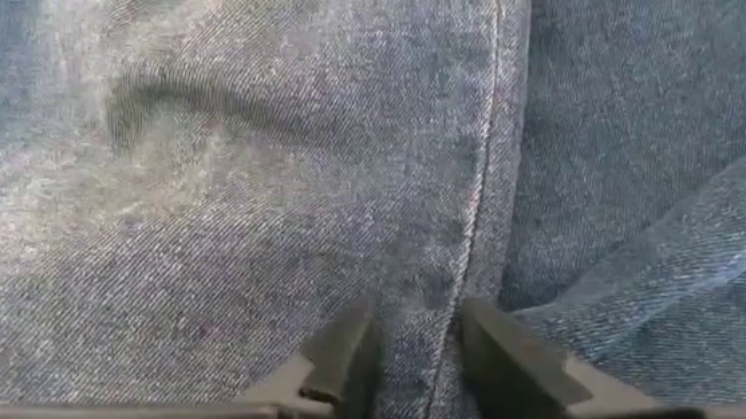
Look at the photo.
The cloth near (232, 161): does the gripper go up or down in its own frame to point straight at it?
up
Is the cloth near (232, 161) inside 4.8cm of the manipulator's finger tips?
no
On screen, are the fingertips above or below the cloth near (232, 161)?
below
